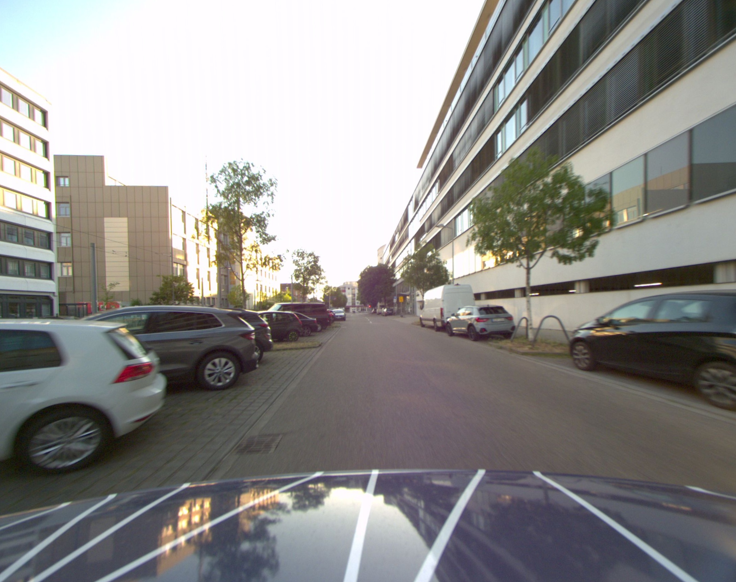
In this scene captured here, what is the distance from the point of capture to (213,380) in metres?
5.79

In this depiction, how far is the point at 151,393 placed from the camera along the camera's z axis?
13.0 ft

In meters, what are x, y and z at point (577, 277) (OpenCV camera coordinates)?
(9.22, -0.58, 13.60)

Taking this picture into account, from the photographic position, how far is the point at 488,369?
7.69 m

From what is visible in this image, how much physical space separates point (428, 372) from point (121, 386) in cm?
604

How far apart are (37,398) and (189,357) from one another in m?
2.78

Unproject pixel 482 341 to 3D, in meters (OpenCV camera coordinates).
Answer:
(4.81, 2.15, 12.91)

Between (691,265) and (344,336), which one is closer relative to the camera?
(691,265)

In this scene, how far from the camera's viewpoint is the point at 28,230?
32.4 meters

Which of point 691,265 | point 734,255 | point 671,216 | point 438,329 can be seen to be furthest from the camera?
point 438,329

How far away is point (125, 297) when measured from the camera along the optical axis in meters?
50.5

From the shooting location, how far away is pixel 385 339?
51.3ft

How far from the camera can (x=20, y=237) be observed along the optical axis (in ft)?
104

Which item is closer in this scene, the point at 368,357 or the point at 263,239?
the point at 368,357

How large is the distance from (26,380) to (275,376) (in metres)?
5.12

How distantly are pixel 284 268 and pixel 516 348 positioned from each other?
908 centimetres

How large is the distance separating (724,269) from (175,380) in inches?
529

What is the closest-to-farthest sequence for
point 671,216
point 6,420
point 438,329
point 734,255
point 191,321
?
point 6,420 → point 191,321 → point 734,255 → point 671,216 → point 438,329

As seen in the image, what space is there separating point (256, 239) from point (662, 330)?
477 inches

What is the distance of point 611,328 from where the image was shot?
5749 millimetres

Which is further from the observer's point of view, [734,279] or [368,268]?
[368,268]

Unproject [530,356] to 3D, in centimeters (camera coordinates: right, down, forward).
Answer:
(454, 184, 855)

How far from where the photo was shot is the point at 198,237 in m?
11.5
